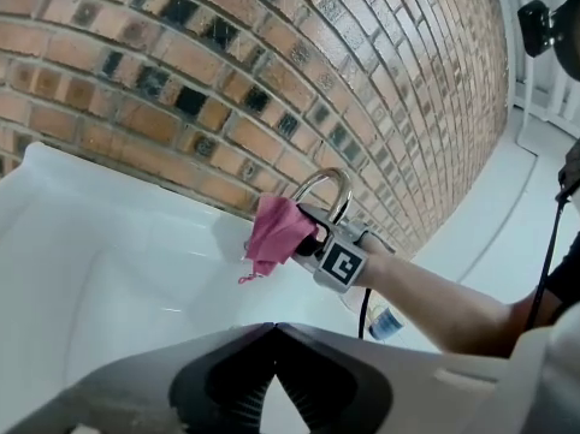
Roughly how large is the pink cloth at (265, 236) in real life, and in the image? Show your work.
Real span ~ 13.2 cm
Edges: (246, 256), (297, 205)
Span in the image = sqrt((297 - 246)**2 + (256 - 205)**2) = 72 px
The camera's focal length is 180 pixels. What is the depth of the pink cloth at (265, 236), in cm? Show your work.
Distance = focal length * real span / span in the image = 180 * 13.2 / 72 = 33.0 cm
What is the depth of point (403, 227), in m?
0.784
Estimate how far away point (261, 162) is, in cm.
36.8
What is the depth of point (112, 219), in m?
0.254
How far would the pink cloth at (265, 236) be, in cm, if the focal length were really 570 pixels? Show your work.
Distance = focal length * real span / span in the image = 570 * 13.2 / 72 = 104.5 cm
